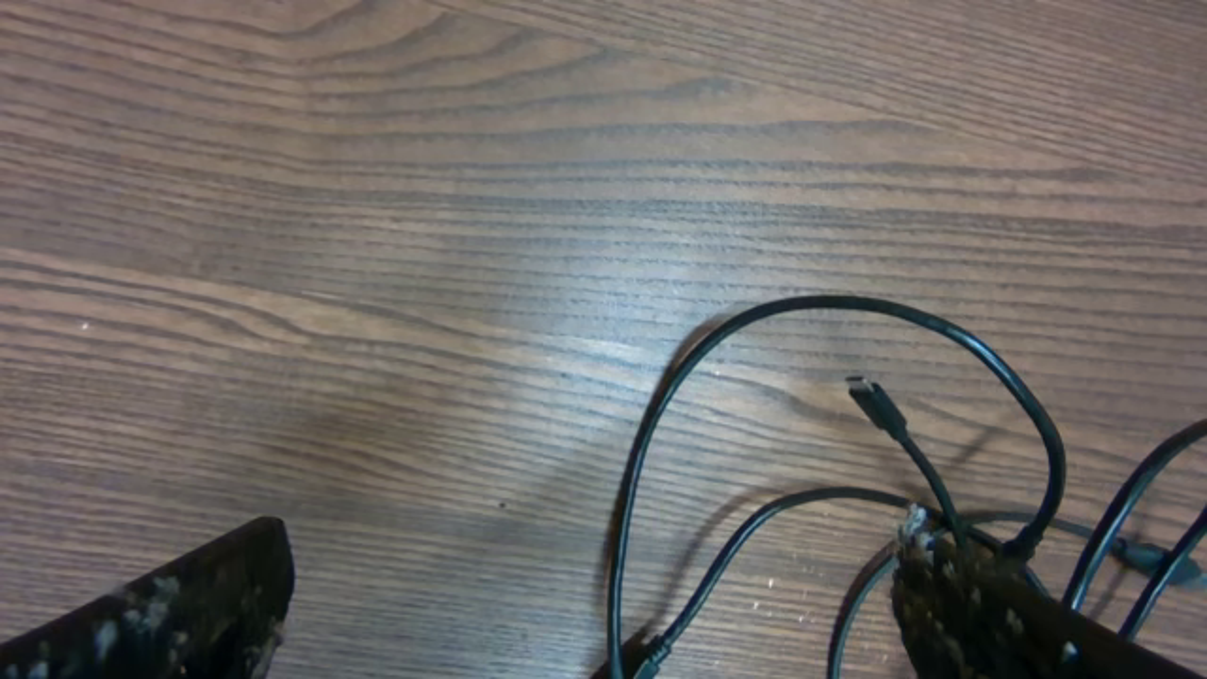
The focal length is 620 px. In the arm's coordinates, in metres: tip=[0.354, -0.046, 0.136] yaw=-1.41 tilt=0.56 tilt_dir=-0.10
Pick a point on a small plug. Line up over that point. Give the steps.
Small plug: pixel (877, 406)
Spot straight below the gripper: (542, 459)
Error right in the picture: about 0.140 m
Error up in the picture: about 0.021 m
Picture right, in the arm's axes = (cos(yaw), sin(yaw)) = (cos(-1.41), sin(-1.41)) = (0.160, -0.987)
Picture up, in the arm's axes = (-sin(yaw), cos(yaw)) = (0.987, 0.160)
Move = error right * picture right + error up * picture up = 0.140 * (0.160, -0.987) + 0.021 * (0.987, 0.160) = (0.043, -0.135) m
New position = tip + move = (0.354, -0.046) + (0.043, -0.135) = (0.397, -0.181) m
Length of the move = sqrt(0.043^2 + (-0.135)^2) = 0.142 m
Lined up to begin with (within 0.02 m)? 0.142 >= 0.02, so no
